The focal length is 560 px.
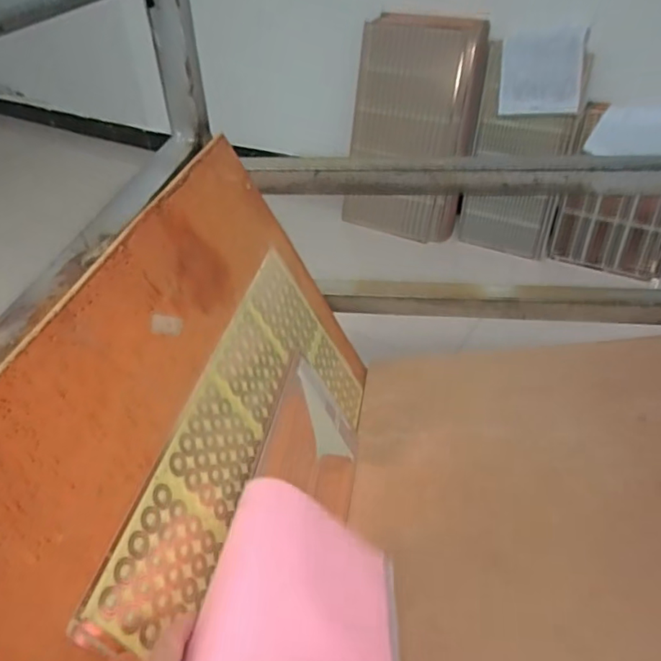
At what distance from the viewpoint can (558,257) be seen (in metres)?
1.701

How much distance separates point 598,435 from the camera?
712 mm

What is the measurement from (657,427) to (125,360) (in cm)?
63.2

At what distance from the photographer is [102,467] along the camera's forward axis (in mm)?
433

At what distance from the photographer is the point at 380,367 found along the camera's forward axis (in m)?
0.944

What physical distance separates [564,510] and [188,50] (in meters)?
0.683

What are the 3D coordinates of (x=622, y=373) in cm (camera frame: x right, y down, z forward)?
(40.8, 6.0, 78.7)

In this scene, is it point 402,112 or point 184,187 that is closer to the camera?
point 184,187

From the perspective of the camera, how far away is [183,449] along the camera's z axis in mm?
512

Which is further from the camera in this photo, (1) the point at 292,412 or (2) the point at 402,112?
(2) the point at 402,112

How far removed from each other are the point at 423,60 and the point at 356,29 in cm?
25.0

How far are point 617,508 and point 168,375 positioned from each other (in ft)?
1.693

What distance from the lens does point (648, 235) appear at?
5.168 ft

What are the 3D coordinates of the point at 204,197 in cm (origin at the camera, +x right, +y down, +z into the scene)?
(-14.8, -15.5, 65.8)

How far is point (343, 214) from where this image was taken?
1950mm

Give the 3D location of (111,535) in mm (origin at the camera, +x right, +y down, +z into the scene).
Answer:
(-163, 152, 419)

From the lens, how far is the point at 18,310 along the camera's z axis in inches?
17.71

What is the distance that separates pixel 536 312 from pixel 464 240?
96.1 centimetres

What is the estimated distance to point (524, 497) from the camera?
65.6 centimetres

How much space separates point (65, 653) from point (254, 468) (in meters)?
0.247

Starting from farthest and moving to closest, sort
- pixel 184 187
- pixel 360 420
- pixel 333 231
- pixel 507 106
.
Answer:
pixel 333 231
pixel 507 106
pixel 360 420
pixel 184 187

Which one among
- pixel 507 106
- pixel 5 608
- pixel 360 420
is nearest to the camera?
pixel 5 608

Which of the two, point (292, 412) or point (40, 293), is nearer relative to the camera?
point (40, 293)
